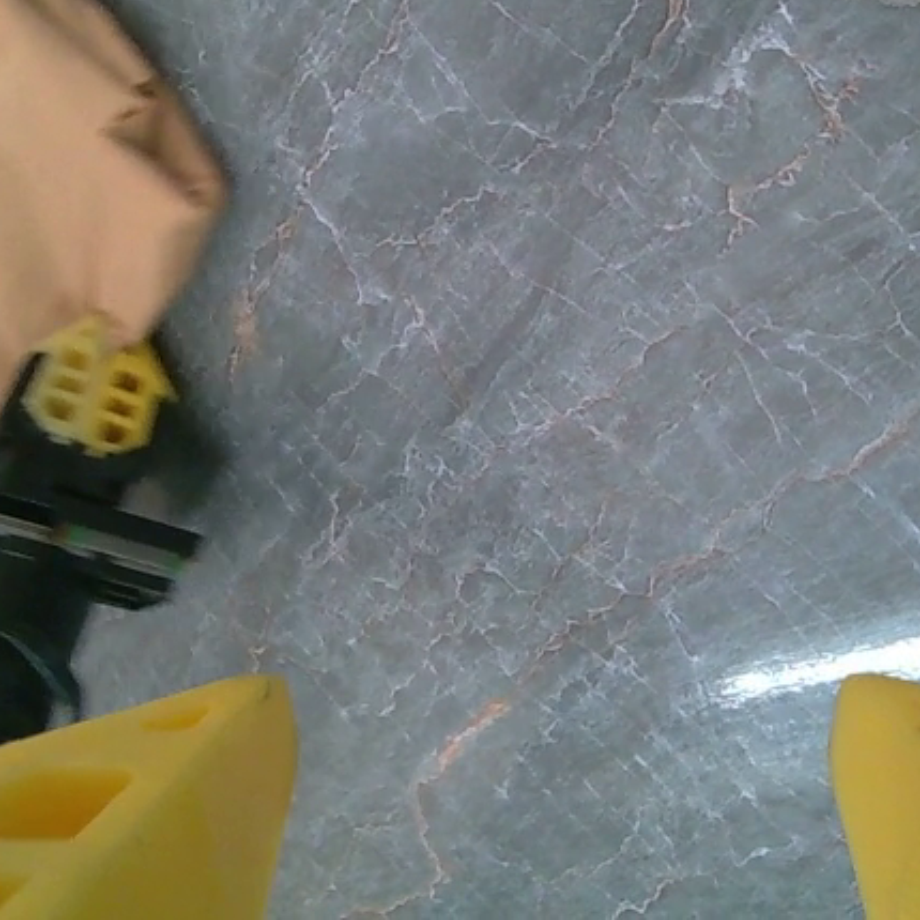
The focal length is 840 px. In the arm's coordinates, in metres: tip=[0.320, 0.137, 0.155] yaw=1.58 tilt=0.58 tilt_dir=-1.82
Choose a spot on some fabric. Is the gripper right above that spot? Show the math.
Fabric: at (43, 182)
Spot straight below the gripper: (860, 396)
Error right in the image ≈ -0.281 m
Error up in the image ≈ 0.045 m
Image right, in the arm's axes = (cos(yaw), sin(yaw)) = (cos(1.58), sin(1.58)) = (-0.009, 1.000)
Image up, in the arm's axes = (-sin(yaw), cos(yaw)) = (-1.000, -0.009)
Move = error right · image right + error up · image up = -0.281 · (-0.009, 1.000) + 0.045 · (-1.000, -0.009) = (-0.042, -0.281) m
Target = tip + move = (0.320, 0.137) + (-0.042, -0.281) = (0.278, -0.144) m
Distance to move = √((-0.042)² + (-0.281)²) = 0.284 m
Lined up (within 0.02 m)? 0.284 ≥ 0.02, so no
